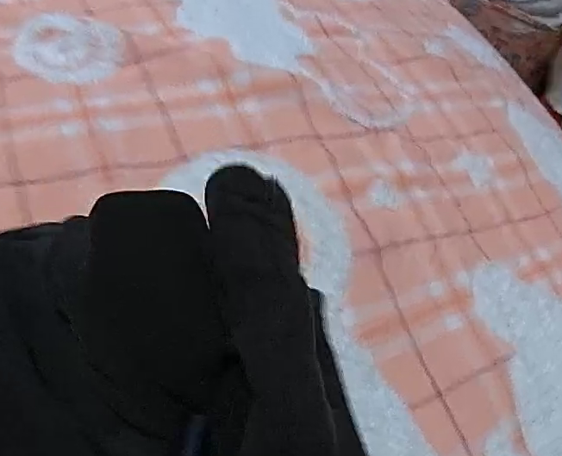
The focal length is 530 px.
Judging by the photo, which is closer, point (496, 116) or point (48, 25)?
point (48, 25)

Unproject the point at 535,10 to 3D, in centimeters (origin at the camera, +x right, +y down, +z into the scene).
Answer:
(64.0, -56.7, 115.6)

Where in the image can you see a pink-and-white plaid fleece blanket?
[169, 37]

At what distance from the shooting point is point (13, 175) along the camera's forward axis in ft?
0.712

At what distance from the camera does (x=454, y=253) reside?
11.02 inches

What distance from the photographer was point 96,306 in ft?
0.432

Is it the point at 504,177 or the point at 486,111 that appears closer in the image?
the point at 504,177

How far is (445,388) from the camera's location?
8.78 inches

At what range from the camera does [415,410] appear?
0.693ft

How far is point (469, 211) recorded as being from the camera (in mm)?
307

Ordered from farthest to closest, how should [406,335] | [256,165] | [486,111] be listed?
[486,111], [256,165], [406,335]

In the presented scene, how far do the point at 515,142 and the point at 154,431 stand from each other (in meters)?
0.348

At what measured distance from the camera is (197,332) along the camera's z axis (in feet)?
0.447

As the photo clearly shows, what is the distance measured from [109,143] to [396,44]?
253 mm

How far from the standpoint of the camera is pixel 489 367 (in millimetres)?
239

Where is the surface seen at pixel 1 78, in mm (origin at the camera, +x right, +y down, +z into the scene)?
(-146, -85, 248)

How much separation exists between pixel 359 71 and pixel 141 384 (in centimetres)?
28.6

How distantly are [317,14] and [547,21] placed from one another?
109.3 centimetres
